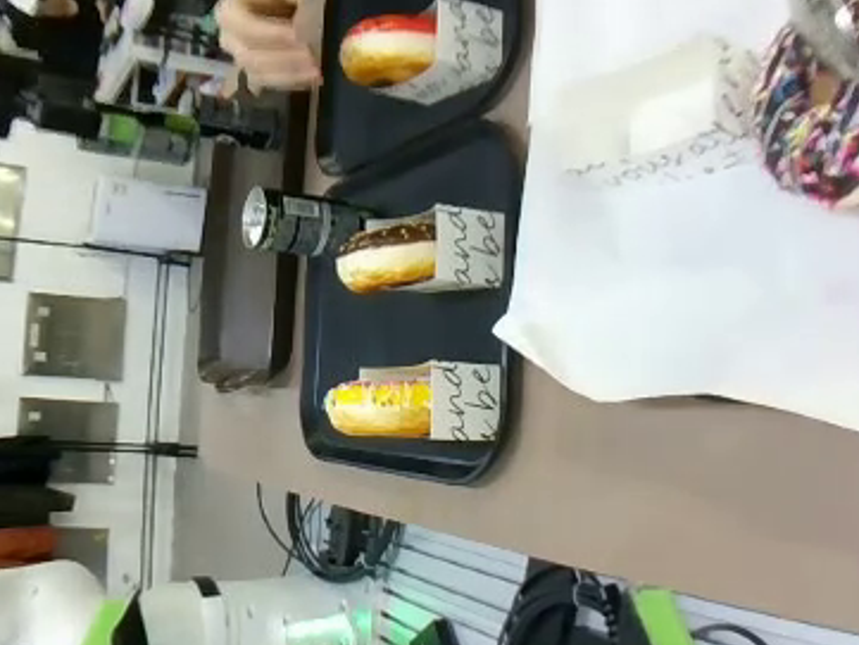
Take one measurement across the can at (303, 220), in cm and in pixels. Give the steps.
Actual size ~ 4.7 cm
Edge pixels: (298, 254), (308, 195)
Apparent size = sqrt((308 - 298)**2 + (254 - 195)**2) = 60 px
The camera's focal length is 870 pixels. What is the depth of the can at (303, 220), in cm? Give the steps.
Distance = focal length * actual size / apparent size = 870 * 4.7 / 60 = 68.2 cm
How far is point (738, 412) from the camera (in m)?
0.384
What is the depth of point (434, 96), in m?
0.595
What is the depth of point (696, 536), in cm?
40.8
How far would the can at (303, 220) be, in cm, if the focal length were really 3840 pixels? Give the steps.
Distance = focal length * actual size / apparent size = 3840 * 4.7 / 60 = 300.8 cm
